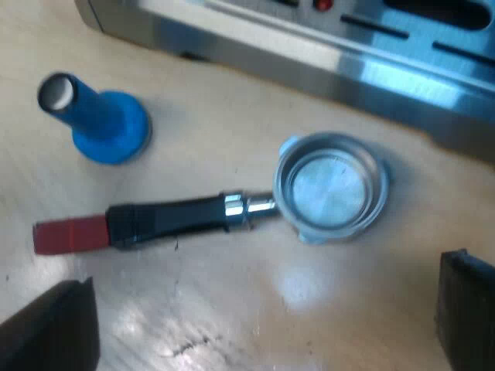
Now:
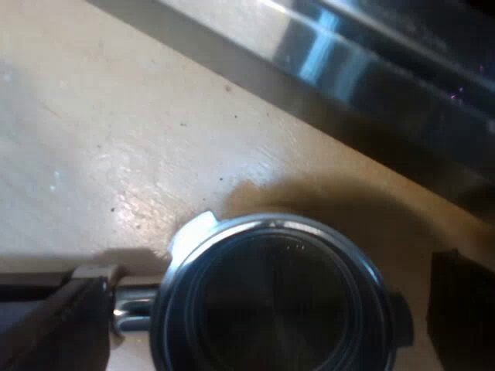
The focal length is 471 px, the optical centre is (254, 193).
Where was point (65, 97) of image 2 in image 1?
[210, 118]
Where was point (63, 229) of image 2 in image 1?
[211, 183]
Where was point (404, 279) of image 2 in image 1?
[395, 180]
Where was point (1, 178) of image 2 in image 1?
[178, 162]
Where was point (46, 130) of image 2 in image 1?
[201, 135]
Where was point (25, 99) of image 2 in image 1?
[190, 122]
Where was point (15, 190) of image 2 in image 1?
[185, 167]
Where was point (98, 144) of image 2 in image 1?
[227, 137]
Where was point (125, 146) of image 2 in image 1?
[241, 136]
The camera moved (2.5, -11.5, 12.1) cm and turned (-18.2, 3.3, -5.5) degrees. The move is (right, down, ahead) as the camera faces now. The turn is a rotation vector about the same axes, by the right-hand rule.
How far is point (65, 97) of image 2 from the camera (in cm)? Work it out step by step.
Match in image 1: (210, 118)
Lens distortion: small
Without the rotation = (210, 118) rotated by (18.2, -3.3, 5.5) degrees = (192, -57)
Disparity in y = -57 − 97 = -154 px
Pixels from centre = -57 − 193 = -250 px
Depth = (focal length × move down − pixels from centre × move ahead) ÷ disparity = (471 × (-11.5) − (-250) × 12.1) ÷ (-154) = (-5416.5 − (-3025)) ÷ (-154) = -2391.5 ÷ (-154) = 15.5 cm
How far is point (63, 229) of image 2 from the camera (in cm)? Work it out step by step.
Match in image 1: (211, 183)
Lens distortion: small
Without the rotation = (211, 183) rotated by (18.2, -3.3, 5.5) degrees = (189, 21)
Disparity in y = 21 − 229 = -208 px
Pixels from centre = 21 − 193 = -172 px
Depth = (focal length × move down − pixels from centre × move ahead) ÷ disparity = (471 × (-11.5) − (-172) × 12.1) ÷ (-208) = (-5416.5 − (-2081.2)) ÷ (-208) = -3335.3 ÷ (-208) = 16.0 cm
